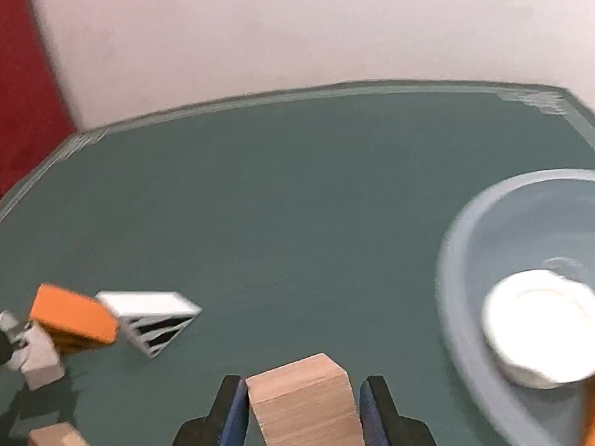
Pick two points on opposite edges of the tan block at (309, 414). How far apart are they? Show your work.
True size ≈ 2.8 cm
Endpoints: (261, 431), (353, 399)
Size in pixels = sqrt((353 - 261)^2 + (431 - 399)^2) = 97 px
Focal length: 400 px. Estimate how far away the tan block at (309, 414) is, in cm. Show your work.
Distance = focal length * true size / size in pixels = 400 * 2.8 / 97 = 11.5 cm
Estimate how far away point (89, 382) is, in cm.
20.6
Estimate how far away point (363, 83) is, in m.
0.453
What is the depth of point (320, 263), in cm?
24.6
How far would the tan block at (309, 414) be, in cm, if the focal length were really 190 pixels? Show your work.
Distance = focal length * true size / size in pixels = 190 * 2.8 / 97 = 5.5 cm
